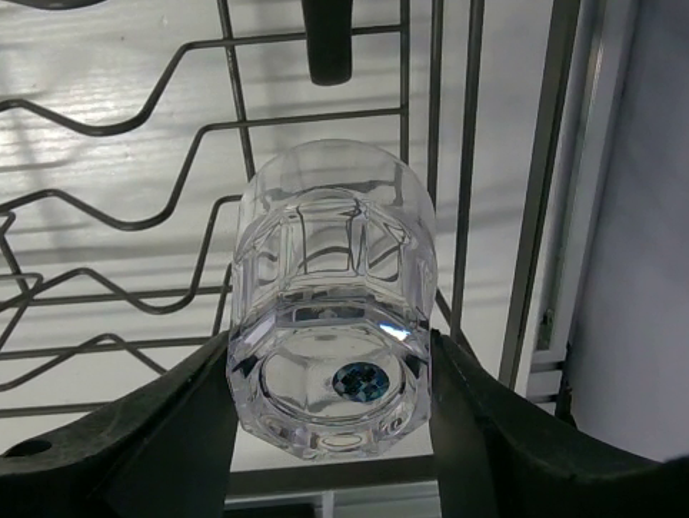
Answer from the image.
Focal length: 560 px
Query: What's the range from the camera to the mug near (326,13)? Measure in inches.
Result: 5.5
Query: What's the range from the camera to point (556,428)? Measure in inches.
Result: 3.3
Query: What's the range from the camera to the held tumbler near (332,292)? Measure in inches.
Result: 4.9
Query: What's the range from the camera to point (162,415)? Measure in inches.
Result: 3.6
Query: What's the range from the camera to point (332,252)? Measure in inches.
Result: 5.2
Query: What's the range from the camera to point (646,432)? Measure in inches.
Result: 11.6
